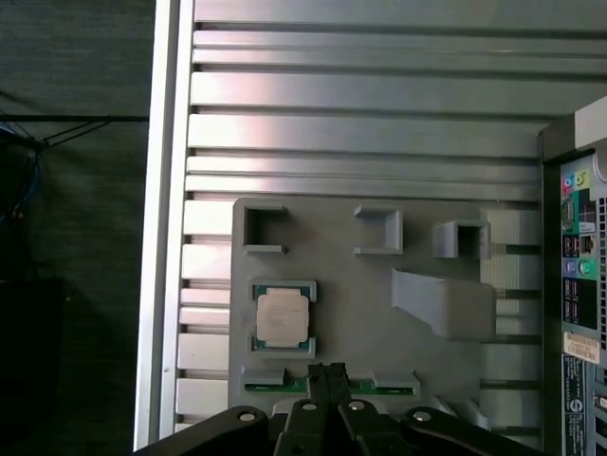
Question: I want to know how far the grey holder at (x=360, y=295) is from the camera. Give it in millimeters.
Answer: 328 mm

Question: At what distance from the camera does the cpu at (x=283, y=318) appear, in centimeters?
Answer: 31.3 cm

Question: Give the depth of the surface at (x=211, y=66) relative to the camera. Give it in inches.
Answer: 13.8 in

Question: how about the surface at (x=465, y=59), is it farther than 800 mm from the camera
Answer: no

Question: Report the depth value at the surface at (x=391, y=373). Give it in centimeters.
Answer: 32.0 cm

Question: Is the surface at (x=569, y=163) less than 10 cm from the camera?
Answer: no

